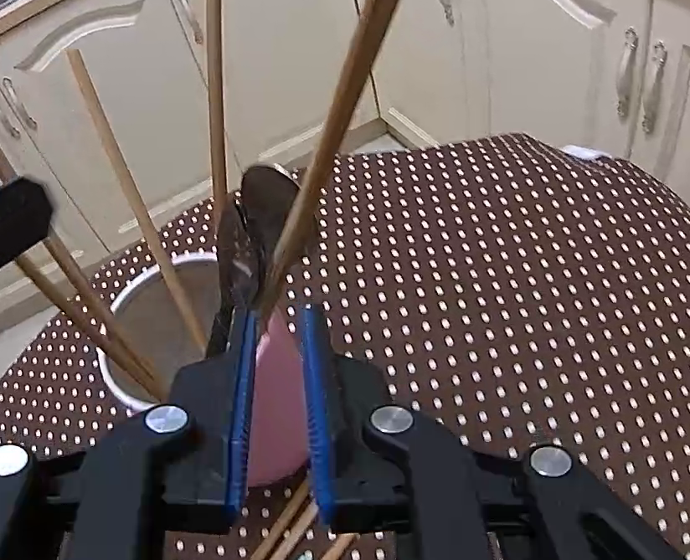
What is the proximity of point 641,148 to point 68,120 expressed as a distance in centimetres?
114.0

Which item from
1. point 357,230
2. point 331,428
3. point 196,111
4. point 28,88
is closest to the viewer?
point 331,428

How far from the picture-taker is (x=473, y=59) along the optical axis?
3.009 feet

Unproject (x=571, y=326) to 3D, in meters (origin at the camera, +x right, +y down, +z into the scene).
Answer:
(0.135, 0.032, 0.286)

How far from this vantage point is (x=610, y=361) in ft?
0.874

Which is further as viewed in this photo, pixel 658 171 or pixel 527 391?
pixel 658 171

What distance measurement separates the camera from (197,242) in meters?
0.394

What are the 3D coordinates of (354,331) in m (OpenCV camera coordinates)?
(0.006, 0.031, 0.316)

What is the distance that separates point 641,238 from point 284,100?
1087 millimetres

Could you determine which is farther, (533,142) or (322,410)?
(533,142)

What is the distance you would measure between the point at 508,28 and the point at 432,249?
62.9cm

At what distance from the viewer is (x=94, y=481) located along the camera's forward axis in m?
0.064

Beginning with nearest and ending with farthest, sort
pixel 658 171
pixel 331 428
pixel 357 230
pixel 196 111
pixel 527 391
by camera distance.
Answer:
pixel 331 428
pixel 527 391
pixel 357 230
pixel 658 171
pixel 196 111

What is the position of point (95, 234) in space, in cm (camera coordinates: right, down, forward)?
(-64.7, -10.4, 122.7)

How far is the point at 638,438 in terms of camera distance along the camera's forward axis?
0.233 metres

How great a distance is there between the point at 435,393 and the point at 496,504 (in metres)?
0.211

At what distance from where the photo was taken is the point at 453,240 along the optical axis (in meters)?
0.348

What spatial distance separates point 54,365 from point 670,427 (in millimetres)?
397

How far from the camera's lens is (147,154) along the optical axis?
3.802 ft

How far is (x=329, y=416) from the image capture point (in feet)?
0.282

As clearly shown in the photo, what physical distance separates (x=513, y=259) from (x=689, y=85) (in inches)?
17.00

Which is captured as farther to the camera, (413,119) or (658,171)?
(413,119)

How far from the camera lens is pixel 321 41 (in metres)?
1.184
